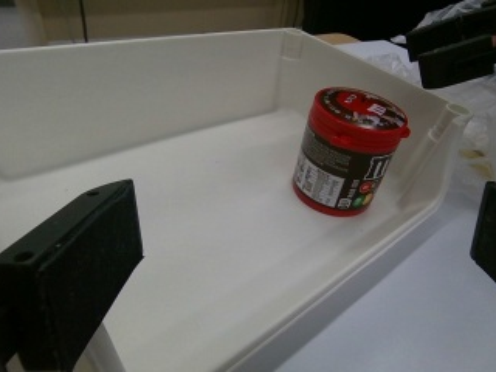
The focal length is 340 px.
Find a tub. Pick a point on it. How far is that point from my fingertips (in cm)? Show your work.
Where the fingertips would meet: at (300, 208), depth: about 11.4 cm
Tub: at (349, 151), depth: about 21.4 cm
Forward = object depth - fingertip depth = 21.4 - 11.4 = 10.0 cm
Right of the fingertips: about 4.0 cm
Down from the fingertips: about -3.0 cm
Straight-line distance = sqrt(forward^2 + right^2 + down^2) = sqrt(10.0^2 + 4.0^2 + (-3.0)^2) = 11.2 cm
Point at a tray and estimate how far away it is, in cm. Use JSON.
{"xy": [98, 101], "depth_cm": 24.3}
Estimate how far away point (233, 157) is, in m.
0.29
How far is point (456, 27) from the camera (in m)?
0.25
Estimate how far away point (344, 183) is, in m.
0.23
